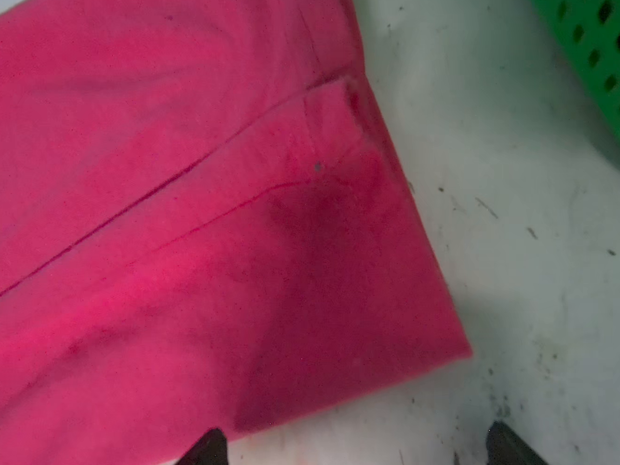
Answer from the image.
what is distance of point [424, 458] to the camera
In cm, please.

Somewhere near 9.2 cm.

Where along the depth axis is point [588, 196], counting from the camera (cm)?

8.7 cm from the camera.

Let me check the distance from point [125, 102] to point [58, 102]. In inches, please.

Around 1.4 in.

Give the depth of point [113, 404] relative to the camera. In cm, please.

12.9 cm or so.

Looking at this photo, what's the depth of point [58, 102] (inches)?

I'd say 6.2 in.

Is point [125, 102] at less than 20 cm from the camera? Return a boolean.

true

